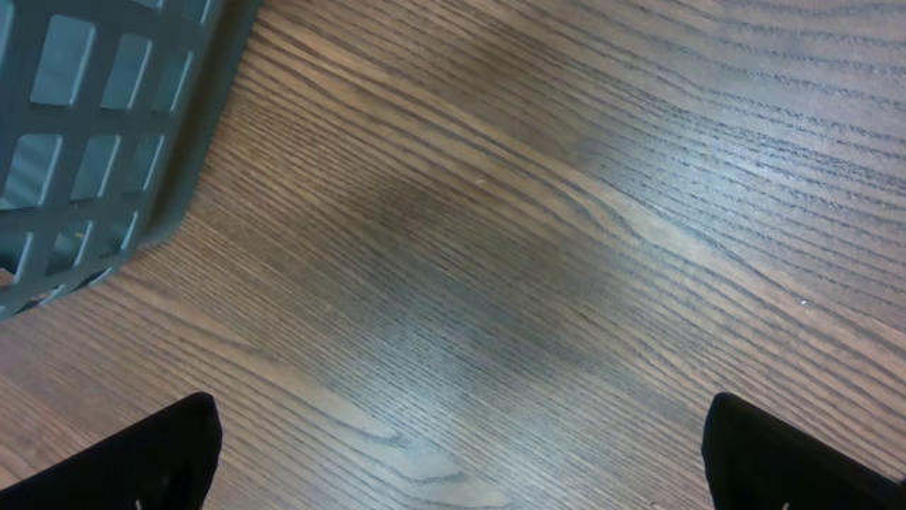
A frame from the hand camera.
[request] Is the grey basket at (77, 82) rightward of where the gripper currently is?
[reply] no
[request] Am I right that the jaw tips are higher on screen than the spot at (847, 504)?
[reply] yes
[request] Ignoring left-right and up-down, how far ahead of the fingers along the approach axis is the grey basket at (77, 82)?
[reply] 0.076 meters
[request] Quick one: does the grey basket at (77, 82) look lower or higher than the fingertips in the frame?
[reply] higher
